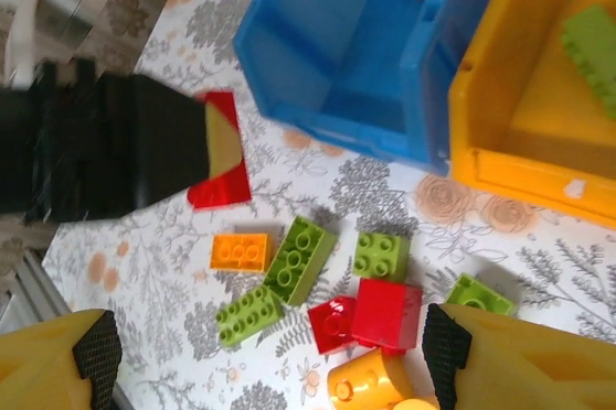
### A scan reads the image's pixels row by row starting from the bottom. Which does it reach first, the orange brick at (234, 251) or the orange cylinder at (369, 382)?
The orange cylinder

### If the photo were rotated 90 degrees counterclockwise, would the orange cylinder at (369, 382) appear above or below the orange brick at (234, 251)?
Above

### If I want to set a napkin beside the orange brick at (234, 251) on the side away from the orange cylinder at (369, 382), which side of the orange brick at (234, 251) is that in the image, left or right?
Left

